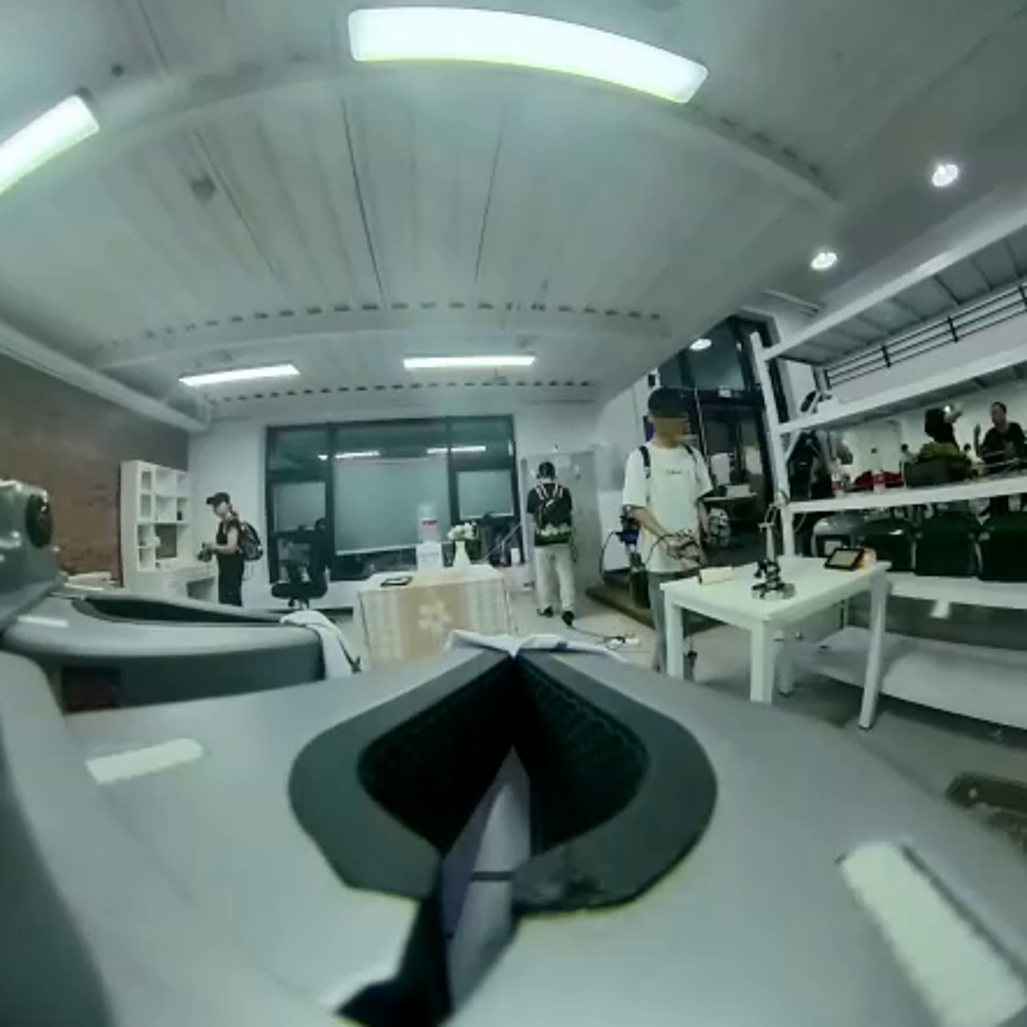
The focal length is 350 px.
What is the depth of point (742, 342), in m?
6.055
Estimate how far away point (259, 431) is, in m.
4.207
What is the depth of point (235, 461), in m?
4.067
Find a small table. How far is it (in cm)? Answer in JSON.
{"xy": [431, 612], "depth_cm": 171.3}
